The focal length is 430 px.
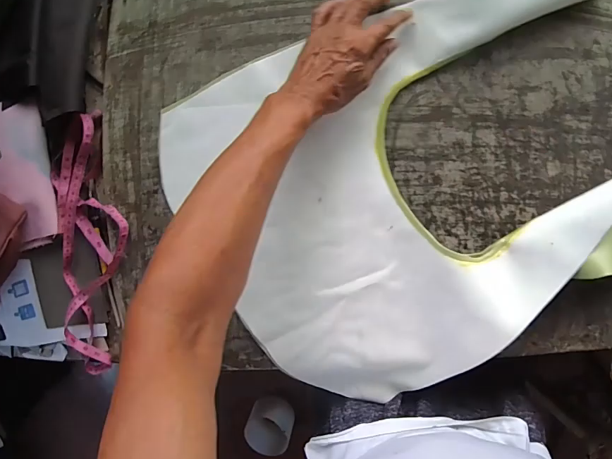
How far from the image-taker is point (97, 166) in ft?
1.691

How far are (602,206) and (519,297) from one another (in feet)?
0.464

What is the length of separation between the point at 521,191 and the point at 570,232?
73mm

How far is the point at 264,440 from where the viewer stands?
1.244 metres

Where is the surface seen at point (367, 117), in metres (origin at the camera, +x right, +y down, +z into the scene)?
(0.062, -0.120, 0.449)

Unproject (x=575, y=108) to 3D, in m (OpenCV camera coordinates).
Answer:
(0.297, -0.150, 0.415)

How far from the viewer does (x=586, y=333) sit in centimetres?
45.0

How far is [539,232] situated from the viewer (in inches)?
16.52

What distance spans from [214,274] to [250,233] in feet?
0.160

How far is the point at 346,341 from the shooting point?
1.621ft

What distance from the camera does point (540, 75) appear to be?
1.362ft

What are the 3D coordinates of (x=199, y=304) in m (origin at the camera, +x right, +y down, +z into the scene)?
(-0.075, 0.048, 0.288)

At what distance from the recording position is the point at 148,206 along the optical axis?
506mm

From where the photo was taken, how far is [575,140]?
0.420 m

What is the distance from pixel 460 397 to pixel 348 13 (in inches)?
20.51

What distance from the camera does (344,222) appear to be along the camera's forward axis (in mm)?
471

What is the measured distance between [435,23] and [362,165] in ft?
0.573
